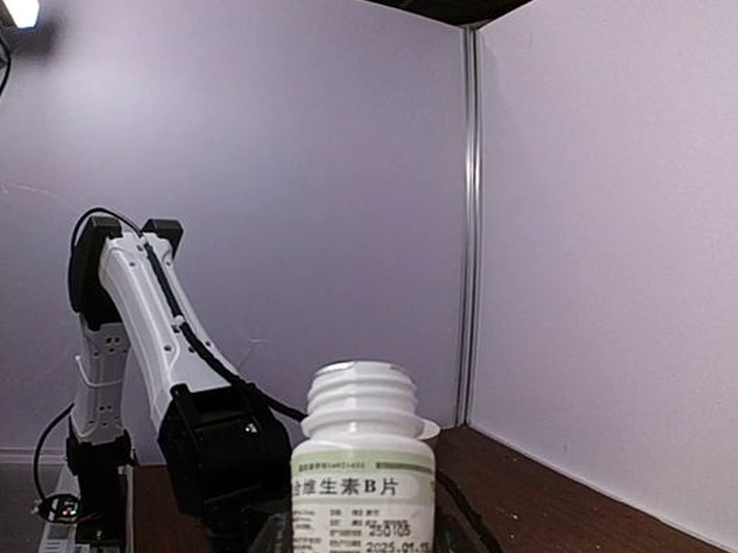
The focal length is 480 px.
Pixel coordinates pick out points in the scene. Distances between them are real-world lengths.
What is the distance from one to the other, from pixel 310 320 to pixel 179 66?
0.544 metres

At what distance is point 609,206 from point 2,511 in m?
1.069

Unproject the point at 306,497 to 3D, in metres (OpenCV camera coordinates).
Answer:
(-0.011, 0.040, 0.080)

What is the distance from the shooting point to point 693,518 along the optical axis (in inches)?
21.25

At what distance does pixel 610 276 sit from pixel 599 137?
244 mm

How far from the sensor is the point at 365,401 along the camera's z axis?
88 millimetres

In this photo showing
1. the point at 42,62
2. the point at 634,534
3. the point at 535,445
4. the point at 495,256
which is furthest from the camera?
the point at 495,256

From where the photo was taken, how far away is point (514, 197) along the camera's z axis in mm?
959

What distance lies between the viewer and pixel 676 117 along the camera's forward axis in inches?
23.86

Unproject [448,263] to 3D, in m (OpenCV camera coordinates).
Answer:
(0.177, -0.028, 1.057)

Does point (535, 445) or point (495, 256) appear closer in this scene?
point (535, 445)

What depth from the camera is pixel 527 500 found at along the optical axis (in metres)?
0.680

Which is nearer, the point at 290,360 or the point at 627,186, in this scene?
the point at 627,186

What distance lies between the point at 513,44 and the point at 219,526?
1.027 meters

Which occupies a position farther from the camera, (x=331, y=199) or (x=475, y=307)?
(x=475, y=307)

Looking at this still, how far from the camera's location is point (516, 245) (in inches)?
37.70

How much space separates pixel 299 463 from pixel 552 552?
611 millimetres

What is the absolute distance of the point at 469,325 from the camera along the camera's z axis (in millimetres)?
1074

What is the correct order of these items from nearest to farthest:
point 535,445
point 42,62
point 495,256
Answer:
point 42,62
point 535,445
point 495,256

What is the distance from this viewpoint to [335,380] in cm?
9.1

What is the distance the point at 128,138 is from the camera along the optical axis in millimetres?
743

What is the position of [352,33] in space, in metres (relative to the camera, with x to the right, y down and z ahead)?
(-0.031, -0.509, 0.912)

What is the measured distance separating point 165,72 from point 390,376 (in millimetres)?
855
